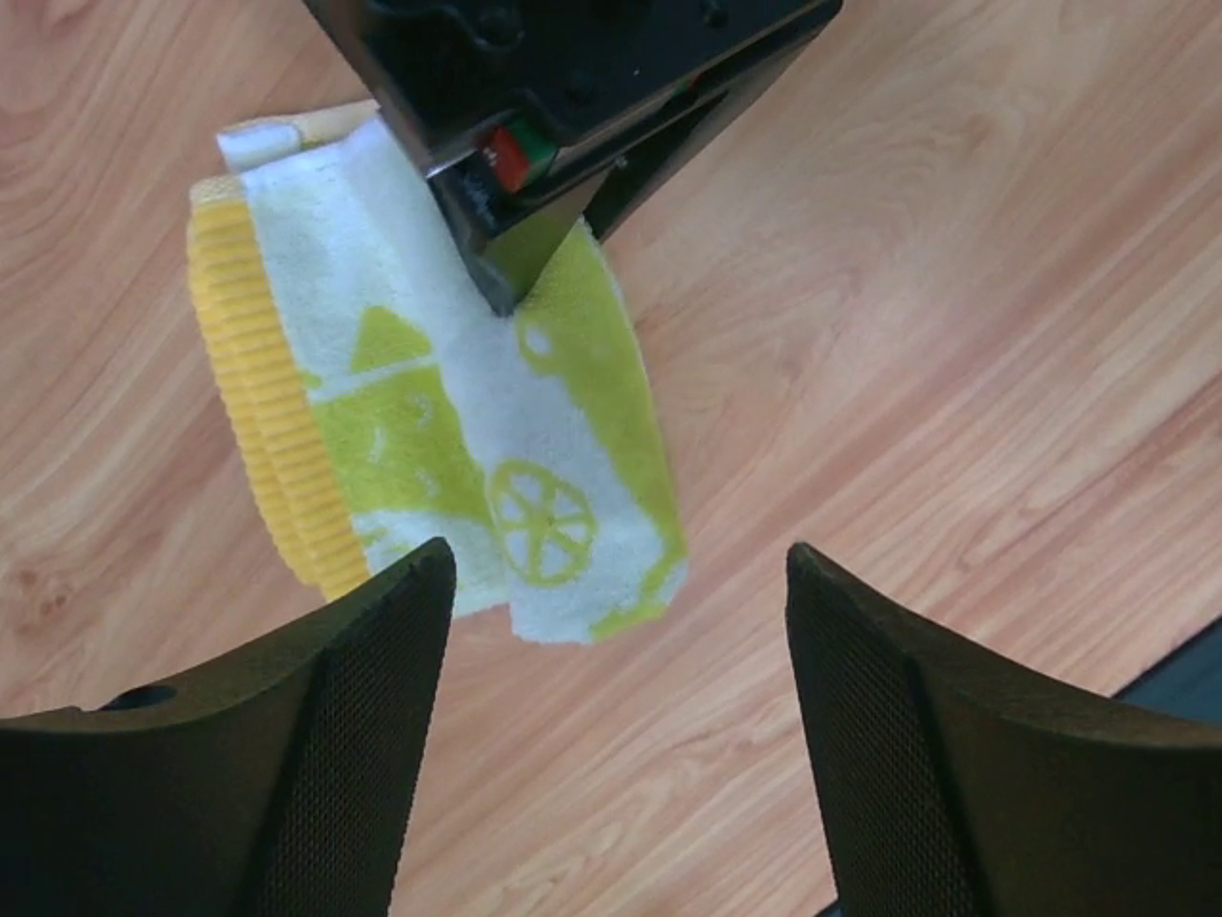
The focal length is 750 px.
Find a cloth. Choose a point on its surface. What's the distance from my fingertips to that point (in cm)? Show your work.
Where the fingertips would meet: at (618, 566), depth ~ 14.9 cm
Cloth: at (401, 415), depth ~ 19.6 cm
Ahead = object depth - fingertip depth = 19.6 - 14.9 = 4.7 cm
Right of the fingertips ~ -5.7 cm
Down from the fingertips ~ -3.3 cm
Total distance = sqrt(ahead**2 + right**2 + down**2) = sqrt(4.7**2 + (-5.7)**2 + (-3.3)**2) = 8.1 cm
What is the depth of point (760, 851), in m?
0.263
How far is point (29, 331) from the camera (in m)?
0.206
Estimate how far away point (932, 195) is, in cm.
19.8
